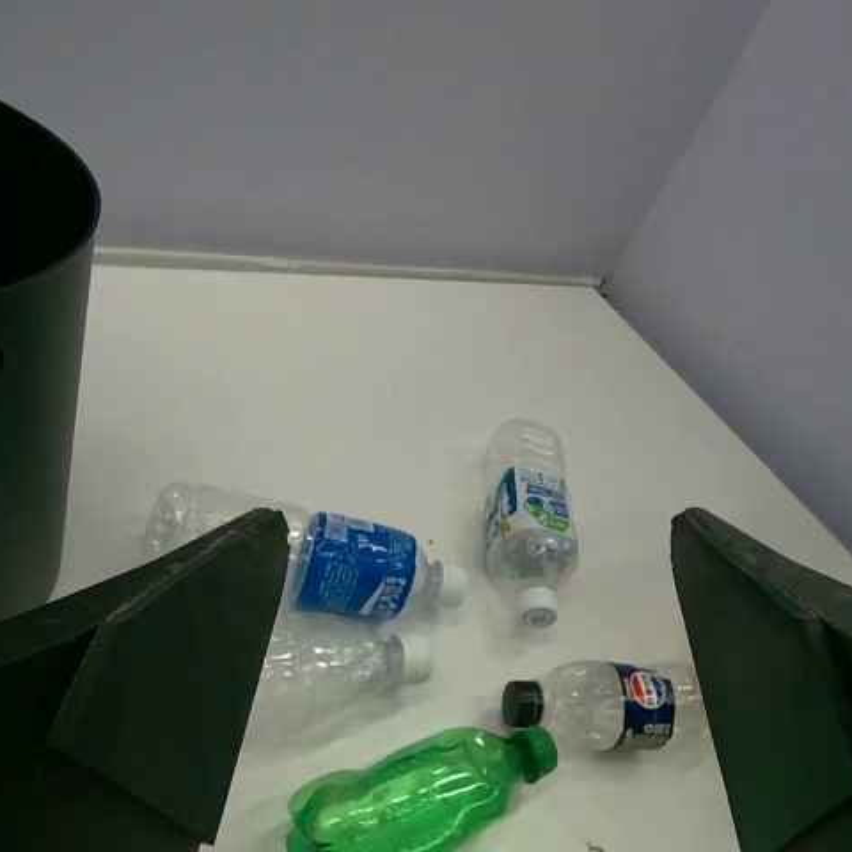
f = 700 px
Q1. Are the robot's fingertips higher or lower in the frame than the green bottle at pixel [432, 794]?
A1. In the frame, the robot's fingertips appear higher than the green bottle at pixel [432, 794].

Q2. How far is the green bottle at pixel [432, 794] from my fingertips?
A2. The fingertips are 280 millimeters from the green bottle at pixel [432, 794].

